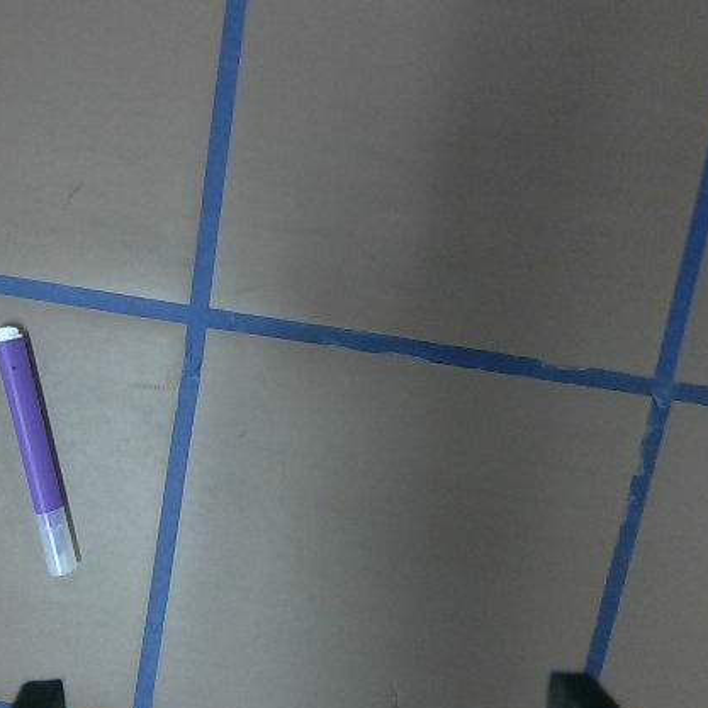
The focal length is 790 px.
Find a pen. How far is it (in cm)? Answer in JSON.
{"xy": [11, 347], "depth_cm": 39.9}
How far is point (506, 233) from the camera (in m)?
0.39
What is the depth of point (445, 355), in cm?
40.4
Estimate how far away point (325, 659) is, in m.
0.44
